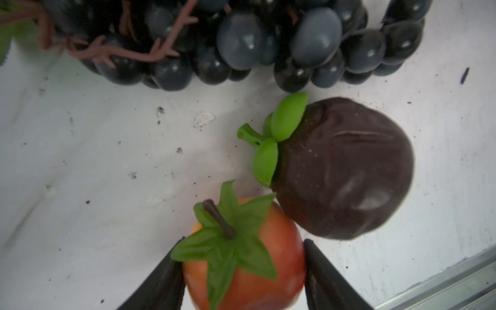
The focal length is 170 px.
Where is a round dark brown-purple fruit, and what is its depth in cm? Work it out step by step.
Pixel: (343, 171)
Endpoints: (300, 225), (384, 115)
Apparent span = √((384 − 300)² + (225 − 115)²) = 138 px
Physical span ≈ 5.1 cm
Depth = focal length × physical span ÷ apparent span = 170 × 5.1 ÷ 138 = 6.3 cm
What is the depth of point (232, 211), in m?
0.081
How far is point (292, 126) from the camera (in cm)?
6.7
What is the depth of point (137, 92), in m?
0.096
